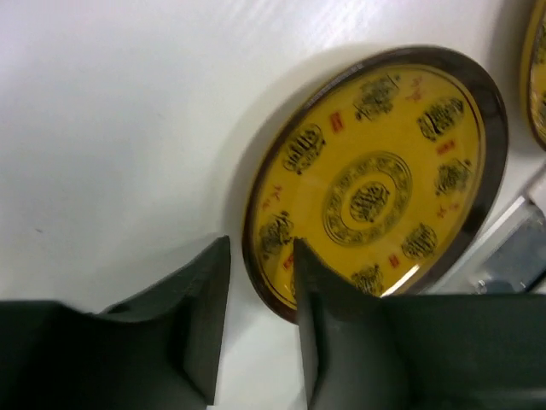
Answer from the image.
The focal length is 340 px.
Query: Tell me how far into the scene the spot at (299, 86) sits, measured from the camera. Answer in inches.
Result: 5.4 inches.
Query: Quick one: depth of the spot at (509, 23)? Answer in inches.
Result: 6.3 inches.
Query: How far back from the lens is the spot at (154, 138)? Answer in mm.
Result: 126 millimetres.
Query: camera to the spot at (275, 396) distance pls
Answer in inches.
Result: 9.1 inches.
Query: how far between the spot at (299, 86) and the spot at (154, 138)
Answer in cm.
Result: 6.1 centimetres.
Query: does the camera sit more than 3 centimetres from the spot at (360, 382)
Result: Yes.
